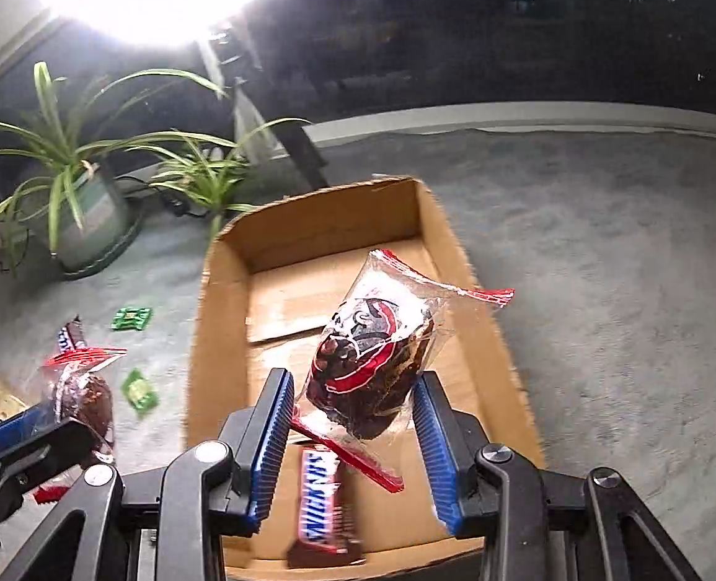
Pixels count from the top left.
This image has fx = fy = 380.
Operator: Which is the more distant of the spot at (661, 410) and the spot at (563, 264)?
Robot: the spot at (563, 264)
Operator: Estimate the distance between the camera and the spot at (313, 512). Use centimetres. Spell it out.
Robot: seventeen centimetres
Operator: Tell me the distance from the viewpoint to the spot at (384, 276). Use centimetres. Spell it out.
Robot: thirteen centimetres
Operator: how far the spot at (563, 264) from the spot at (384, 276)
Use centimetres. Spell it out.
Robot: twenty-three centimetres
Operator: What's the depth of the spot at (262, 355) in this frame in centimetres? Spell it out.
Robot: twenty-eight centimetres
Operator: Depth reading at the spot at (268, 563) in centimetres? Spell it out.
Robot: seventeen centimetres
Operator: does the spot at (272, 391) exceed 5 centimetres in distance from the camera
Robot: yes
